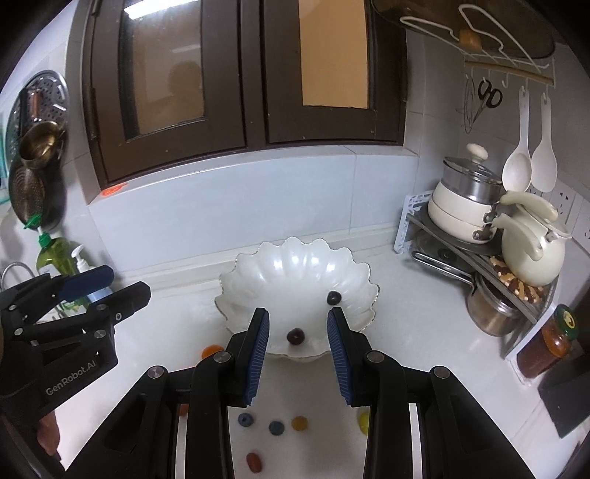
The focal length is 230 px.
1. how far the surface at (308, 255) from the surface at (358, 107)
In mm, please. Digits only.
376
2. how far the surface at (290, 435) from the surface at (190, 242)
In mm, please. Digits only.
410
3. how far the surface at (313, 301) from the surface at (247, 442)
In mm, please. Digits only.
285
